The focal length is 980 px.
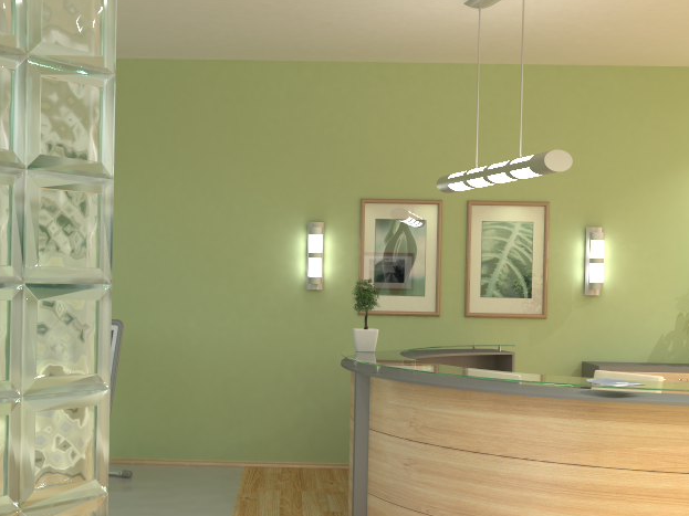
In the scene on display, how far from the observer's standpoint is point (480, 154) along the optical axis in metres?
8.55

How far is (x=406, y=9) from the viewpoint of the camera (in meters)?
6.89

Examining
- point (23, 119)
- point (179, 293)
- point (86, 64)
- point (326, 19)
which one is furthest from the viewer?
point (179, 293)

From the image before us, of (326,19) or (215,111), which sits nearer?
(326,19)

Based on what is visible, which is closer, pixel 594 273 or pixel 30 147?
pixel 30 147

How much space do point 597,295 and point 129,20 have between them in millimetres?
4494

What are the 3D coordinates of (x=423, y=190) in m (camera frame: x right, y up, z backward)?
(0.67, 0.57, -8.51)

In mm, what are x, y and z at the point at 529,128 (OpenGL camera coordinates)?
(1565, 1100, -8578)

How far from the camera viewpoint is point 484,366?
321 inches

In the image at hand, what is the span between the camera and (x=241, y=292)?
8.39m

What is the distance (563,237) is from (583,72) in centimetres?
141

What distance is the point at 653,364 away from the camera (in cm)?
845

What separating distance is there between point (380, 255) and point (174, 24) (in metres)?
2.62

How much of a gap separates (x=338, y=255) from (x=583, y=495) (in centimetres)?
393

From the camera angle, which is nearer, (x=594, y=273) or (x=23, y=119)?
(x=23, y=119)

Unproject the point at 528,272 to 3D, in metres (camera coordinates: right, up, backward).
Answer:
(1.56, -0.13, -8.55)

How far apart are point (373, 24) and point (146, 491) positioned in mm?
3860

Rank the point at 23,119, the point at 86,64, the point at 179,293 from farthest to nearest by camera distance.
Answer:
the point at 179,293, the point at 86,64, the point at 23,119

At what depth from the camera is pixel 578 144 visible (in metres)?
8.60

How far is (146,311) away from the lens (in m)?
8.35

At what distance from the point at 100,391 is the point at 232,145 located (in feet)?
22.1

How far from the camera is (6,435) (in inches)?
65.1

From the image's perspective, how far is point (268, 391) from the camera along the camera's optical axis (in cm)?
839
